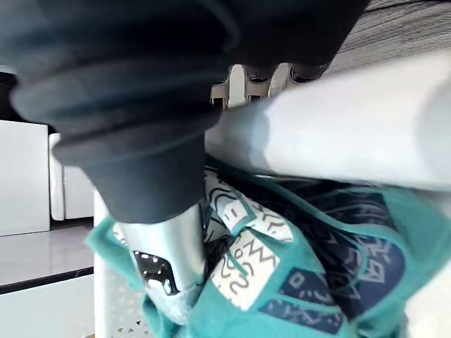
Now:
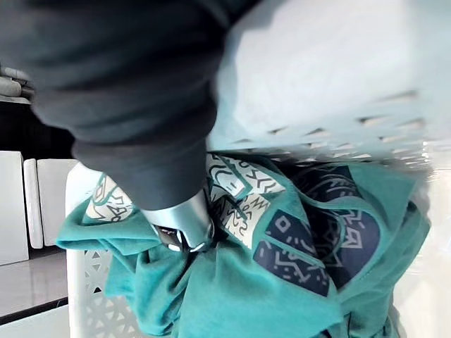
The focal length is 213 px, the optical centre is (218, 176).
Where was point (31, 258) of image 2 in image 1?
[52, 229]
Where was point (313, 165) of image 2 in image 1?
moved
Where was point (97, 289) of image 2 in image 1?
hidden
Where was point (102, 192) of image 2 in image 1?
hidden
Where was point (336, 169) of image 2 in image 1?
moved
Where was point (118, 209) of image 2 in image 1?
hidden
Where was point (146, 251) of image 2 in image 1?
hidden
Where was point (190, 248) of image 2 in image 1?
on the gripper
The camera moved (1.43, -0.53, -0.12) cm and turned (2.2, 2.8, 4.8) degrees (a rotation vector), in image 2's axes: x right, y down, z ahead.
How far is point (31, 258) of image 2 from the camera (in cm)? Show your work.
In image 1: (52, 229)
Lens distortion: small
With the camera's turn undone = (52, 229) rotated by (-2.2, -2.8, -4.8) degrees = (38, 255)
Disparity in x = 38 - 31 = 7 px, too small to triangulate
Depth ≈ 35.1 cm
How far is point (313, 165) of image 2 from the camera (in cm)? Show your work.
In image 1: it moved, so can't triangulate
Depth ≈ 10.2 cm
